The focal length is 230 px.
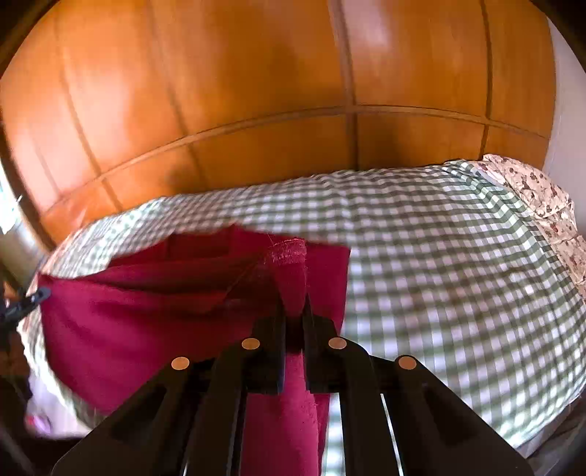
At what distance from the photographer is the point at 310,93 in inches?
15.92

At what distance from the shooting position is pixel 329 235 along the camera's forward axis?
0.347 meters

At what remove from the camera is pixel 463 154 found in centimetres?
44.8

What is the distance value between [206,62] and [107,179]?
20.23 inches

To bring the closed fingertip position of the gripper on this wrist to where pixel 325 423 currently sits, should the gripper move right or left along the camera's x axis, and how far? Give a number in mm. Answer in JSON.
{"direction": "right", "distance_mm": 30}

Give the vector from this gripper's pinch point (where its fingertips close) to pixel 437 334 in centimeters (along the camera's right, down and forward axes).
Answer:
(16.3, 6.4, 7.6)

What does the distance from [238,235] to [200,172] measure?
30.3cm

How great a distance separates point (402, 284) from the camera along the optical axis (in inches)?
10.43

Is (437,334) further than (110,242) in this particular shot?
No

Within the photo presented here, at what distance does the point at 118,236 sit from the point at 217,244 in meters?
0.368

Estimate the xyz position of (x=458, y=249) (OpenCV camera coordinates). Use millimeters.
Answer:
(258, 6, 284)

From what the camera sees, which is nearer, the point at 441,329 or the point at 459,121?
the point at 441,329

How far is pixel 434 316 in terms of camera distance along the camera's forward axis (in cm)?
22.1

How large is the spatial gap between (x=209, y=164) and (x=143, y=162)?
22.0 cm

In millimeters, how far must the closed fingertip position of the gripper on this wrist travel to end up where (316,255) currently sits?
187

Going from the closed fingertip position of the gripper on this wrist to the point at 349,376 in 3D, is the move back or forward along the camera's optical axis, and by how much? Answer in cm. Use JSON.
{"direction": "back", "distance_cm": 7.0}

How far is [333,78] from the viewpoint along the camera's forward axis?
1.228 feet

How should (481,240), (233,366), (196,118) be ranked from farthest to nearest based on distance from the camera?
(196,118), (481,240), (233,366)

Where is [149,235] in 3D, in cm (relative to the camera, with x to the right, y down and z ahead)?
(-32.7, -2.3, 44.4)

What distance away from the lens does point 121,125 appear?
43.0cm

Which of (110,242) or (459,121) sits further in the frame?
(110,242)

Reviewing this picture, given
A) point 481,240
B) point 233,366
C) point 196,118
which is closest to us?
point 233,366

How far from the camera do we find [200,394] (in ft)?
0.200

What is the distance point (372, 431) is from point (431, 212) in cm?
39.8

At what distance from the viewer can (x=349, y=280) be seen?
28.6 centimetres

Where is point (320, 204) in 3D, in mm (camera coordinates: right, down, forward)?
(51, -75, 400)

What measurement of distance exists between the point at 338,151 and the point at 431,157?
0.253 m
